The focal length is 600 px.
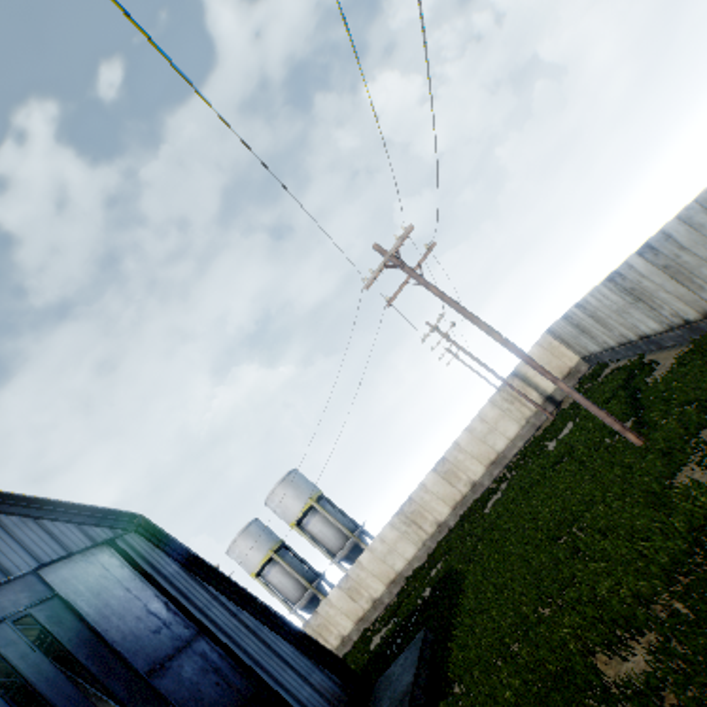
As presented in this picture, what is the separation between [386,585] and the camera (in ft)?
136

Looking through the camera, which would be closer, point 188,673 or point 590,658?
point 590,658

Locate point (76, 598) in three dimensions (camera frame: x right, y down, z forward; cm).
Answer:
(-798, 712, 1642)

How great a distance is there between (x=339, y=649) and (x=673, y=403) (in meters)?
33.2

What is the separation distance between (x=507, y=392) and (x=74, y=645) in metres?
31.9

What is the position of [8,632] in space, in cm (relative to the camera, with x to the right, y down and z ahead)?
(-839, 683, 1371)

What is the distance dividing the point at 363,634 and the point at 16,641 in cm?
3044

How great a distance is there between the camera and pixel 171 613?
61.0 ft

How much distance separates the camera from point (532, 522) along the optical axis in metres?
21.4

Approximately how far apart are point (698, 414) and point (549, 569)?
5330 millimetres

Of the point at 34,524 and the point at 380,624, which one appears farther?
the point at 380,624

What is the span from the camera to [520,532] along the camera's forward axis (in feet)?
71.8

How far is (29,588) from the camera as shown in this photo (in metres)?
15.4

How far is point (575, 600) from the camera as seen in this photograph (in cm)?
1269

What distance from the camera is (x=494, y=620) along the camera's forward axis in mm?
16819

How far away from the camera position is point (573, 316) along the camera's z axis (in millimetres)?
30966

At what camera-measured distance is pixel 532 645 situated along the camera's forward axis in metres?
13.4

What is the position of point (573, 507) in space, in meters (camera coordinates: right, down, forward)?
(6.60, 4.76, 18.05)

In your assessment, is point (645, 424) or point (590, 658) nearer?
point (590, 658)

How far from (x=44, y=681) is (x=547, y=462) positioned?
21.9 m

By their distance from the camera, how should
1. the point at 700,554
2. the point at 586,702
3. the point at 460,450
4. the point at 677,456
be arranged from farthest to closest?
1. the point at 460,450
2. the point at 677,456
3. the point at 700,554
4. the point at 586,702

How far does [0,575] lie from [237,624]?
826 cm

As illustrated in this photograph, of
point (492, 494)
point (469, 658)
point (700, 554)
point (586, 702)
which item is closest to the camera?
point (586, 702)
